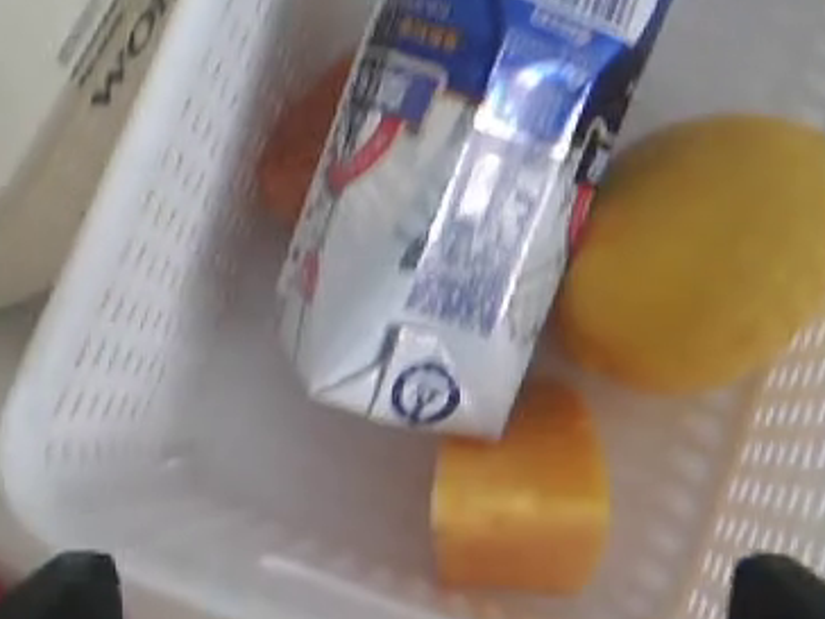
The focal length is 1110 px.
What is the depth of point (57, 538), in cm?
18.0
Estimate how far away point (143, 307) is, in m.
0.222
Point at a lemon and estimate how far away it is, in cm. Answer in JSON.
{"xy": [701, 252], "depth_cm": 22.3}
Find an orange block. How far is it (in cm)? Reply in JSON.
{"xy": [517, 490], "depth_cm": 21.3}
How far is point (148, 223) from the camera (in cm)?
20.8
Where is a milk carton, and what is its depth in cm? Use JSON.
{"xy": [472, 164], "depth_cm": 20.7}
